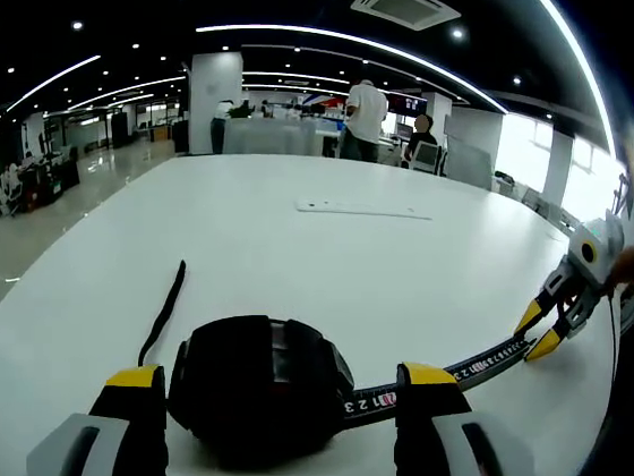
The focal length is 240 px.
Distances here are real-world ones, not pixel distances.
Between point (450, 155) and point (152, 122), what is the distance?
6.516 metres

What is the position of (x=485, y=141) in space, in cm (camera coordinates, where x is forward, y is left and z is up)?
(482.6, -450.0, 258.7)

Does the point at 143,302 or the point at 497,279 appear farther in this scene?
the point at 497,279

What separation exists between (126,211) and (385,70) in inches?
270.69

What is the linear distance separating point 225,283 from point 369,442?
198mm

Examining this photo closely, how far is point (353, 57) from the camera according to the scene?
165.85 inches

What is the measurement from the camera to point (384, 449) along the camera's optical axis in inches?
4.20

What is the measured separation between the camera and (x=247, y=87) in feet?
17.700

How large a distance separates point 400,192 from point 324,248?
433mm

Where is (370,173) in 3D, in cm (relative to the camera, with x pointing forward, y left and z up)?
(81.8, -19.3, 22.7)

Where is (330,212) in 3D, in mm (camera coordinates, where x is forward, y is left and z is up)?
(438, -24, 46)

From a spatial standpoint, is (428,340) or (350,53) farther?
(350,53)

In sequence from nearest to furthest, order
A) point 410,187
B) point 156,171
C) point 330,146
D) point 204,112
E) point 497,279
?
point 497,279
point 156,171
point 410,187
point 330,146
point 204,112

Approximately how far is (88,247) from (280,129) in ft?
3.522

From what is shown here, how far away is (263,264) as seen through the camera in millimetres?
270

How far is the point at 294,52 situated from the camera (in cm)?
451.0

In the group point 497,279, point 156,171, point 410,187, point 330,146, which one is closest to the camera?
point 497,279

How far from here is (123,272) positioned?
0.698 feet

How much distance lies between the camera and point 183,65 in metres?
4.047

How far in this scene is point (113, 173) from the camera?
2.959 metres

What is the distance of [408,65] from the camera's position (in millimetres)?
4330

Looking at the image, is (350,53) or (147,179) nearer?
(147,179)

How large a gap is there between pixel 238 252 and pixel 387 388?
0.743 ft
